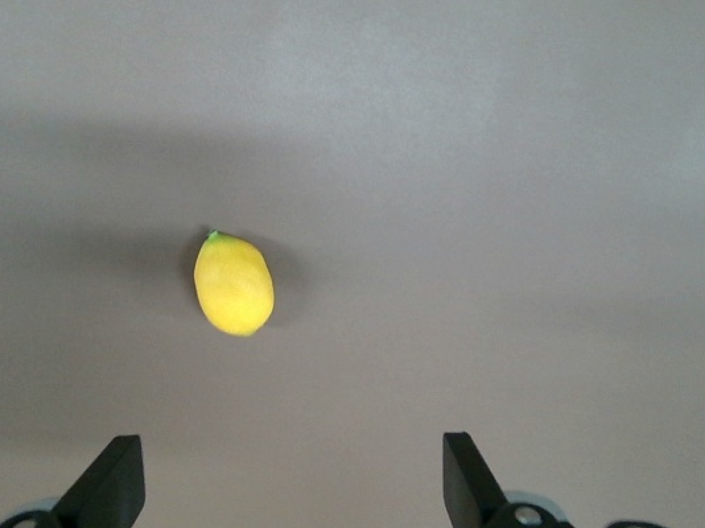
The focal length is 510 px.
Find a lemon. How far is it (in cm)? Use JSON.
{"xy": [235, 292], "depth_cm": 39.8}
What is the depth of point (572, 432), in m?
0.529
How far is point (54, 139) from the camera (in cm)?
40.4
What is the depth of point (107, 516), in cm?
12.4
